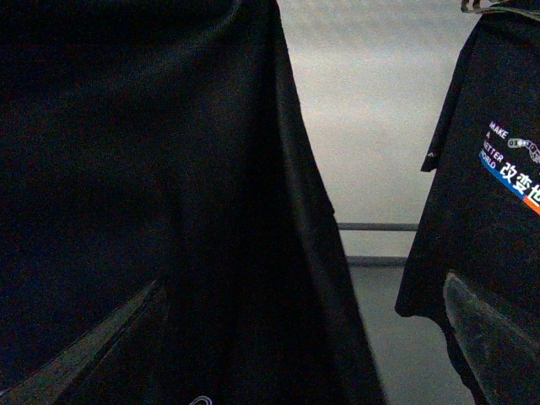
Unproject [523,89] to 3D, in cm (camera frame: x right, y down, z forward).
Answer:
(40.7, -18.8, 53.5)

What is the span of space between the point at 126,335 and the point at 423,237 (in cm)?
80.5

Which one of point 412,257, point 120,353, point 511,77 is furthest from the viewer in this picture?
point 412,257

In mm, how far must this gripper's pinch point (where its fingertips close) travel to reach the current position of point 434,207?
738

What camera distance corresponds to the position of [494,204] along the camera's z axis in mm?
622

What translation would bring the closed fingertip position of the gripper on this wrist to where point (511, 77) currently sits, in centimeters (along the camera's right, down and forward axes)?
(39.8, -24.0, 45.9)

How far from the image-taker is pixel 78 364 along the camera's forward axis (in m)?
0.067

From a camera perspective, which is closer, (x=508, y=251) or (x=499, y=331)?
(x=499, y=331)

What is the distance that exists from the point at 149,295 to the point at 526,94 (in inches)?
25.69

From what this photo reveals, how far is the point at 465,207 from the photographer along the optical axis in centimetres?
69.7

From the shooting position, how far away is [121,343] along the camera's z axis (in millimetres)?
77

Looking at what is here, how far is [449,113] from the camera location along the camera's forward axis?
69.1 centimetres

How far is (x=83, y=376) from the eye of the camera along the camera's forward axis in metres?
0.065

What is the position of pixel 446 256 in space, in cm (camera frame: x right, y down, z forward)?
(40.1, 11.2, 75.9)

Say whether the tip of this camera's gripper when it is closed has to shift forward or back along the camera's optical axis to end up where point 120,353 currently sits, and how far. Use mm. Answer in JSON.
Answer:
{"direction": "back", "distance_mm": 24}

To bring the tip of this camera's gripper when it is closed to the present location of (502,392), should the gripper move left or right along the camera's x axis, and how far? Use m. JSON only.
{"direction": "right", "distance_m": 0.047}

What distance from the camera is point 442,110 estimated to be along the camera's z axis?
70.0cm

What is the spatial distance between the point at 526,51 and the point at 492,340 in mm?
634

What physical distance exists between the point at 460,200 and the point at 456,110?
0.186m

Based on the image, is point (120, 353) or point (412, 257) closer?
point (120, 353)

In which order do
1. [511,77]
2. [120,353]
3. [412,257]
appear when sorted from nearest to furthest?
[120,353]
[511,77]
[412,257]

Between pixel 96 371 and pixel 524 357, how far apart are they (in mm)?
91

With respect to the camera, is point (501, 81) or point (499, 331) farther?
point (501, 81)

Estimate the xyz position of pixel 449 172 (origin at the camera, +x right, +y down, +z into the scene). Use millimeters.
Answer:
(377, -72, 704)

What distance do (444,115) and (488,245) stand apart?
27.7 centimetres

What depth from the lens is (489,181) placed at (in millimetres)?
624

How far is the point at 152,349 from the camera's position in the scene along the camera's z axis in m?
0.108
